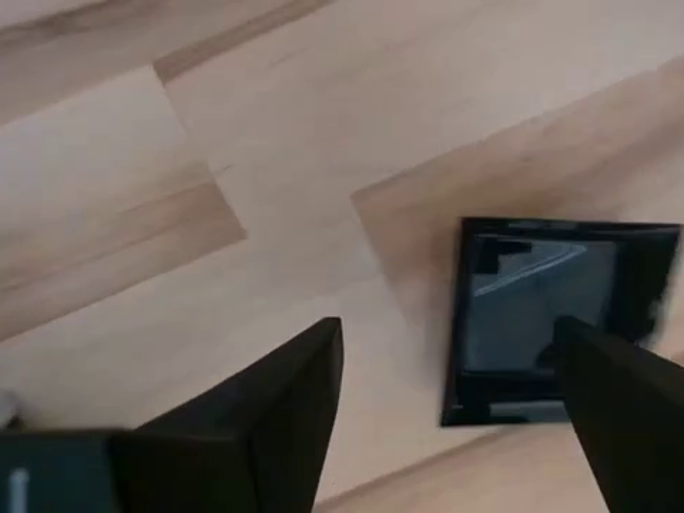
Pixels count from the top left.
gripper axis vs the plate at (520, 307): inside 0.3 inches? Yes or no?
Answer:
no
